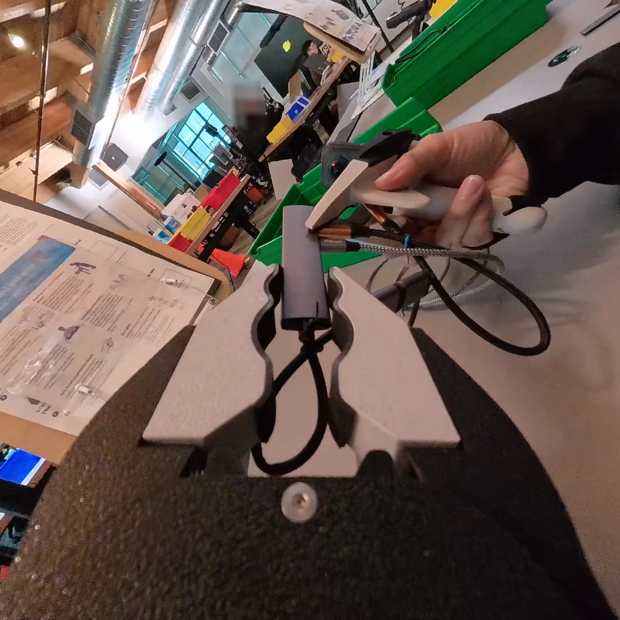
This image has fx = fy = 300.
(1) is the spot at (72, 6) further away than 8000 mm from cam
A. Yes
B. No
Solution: B
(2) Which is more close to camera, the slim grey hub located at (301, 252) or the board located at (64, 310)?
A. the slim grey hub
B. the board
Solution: A
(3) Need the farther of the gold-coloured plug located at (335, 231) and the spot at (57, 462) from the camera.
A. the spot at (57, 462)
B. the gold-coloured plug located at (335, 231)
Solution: A
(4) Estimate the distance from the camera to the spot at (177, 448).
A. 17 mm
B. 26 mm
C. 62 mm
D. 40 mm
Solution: C
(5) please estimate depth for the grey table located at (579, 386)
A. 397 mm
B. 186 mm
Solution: B
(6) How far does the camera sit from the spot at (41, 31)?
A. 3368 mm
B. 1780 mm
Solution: A
